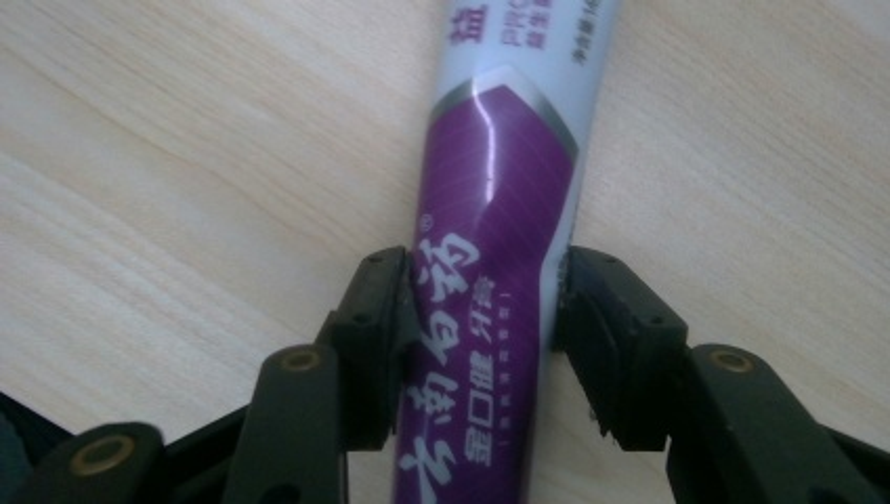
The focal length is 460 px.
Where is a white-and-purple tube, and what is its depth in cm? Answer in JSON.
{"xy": [527, 47], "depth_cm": 7.8}
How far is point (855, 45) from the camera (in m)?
0.111
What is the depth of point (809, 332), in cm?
11.7
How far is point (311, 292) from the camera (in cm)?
11.5
